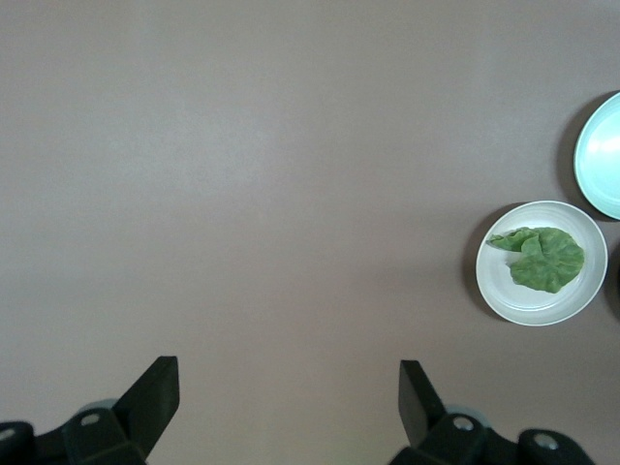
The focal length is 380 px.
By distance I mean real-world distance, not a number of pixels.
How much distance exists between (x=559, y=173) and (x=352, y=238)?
33.5cm

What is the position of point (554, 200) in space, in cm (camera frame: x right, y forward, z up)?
(37.8, 58.3, 5.7)

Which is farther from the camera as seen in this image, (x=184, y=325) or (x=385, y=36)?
(x=184, y=325)

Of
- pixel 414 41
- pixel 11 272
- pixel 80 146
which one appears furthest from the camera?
pixel 11 272

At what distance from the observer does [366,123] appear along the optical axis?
0.575 m

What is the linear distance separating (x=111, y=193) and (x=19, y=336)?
12.32 inches

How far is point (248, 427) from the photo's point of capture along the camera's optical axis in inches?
26.15

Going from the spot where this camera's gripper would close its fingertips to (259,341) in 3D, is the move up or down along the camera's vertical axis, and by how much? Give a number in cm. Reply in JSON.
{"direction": "down", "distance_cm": 11.6}

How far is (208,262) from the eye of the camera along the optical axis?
619 mm

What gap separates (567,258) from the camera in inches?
22.76

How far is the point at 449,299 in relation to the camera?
2.018ft

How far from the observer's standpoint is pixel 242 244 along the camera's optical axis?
24.12 inches

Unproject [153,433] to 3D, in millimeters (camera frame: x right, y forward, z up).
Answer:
(-56, 130, -69)

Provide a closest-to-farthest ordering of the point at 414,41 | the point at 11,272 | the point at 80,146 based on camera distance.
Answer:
1. the point at 414,41
2. the point at 80,146
3. the point at 11,272

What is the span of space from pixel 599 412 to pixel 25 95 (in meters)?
1.076

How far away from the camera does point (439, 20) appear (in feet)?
1.797

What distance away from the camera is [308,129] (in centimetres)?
58.0

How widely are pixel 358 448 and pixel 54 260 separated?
2.028ft

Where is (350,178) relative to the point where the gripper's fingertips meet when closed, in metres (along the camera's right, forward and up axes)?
(0.069, 0.425, 0.153)

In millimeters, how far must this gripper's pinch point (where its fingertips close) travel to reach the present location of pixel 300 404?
541

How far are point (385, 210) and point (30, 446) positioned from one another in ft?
1.765

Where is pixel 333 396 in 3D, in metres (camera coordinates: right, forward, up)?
(0.036, 0.649, -0.277)

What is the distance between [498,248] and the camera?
59.0 cm

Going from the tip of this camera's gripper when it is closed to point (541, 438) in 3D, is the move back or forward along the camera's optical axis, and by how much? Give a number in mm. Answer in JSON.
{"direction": "back", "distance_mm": 69}

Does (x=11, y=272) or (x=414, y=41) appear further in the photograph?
(x=11, y=272)

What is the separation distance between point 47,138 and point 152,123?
17.4cm
